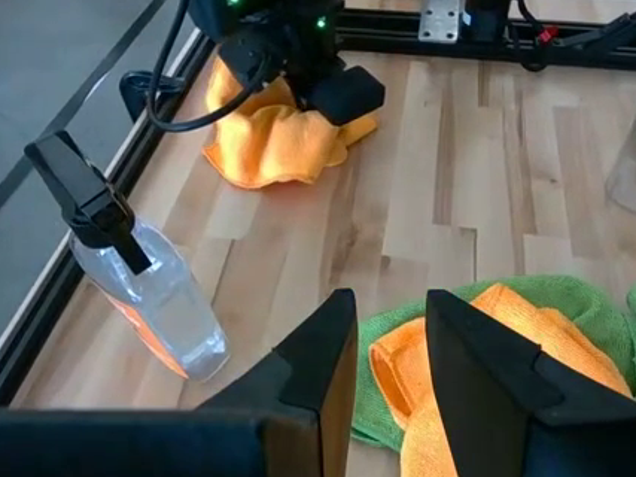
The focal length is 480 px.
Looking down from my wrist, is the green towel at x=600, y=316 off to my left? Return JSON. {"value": false}
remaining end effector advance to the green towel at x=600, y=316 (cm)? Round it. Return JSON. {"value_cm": 22}
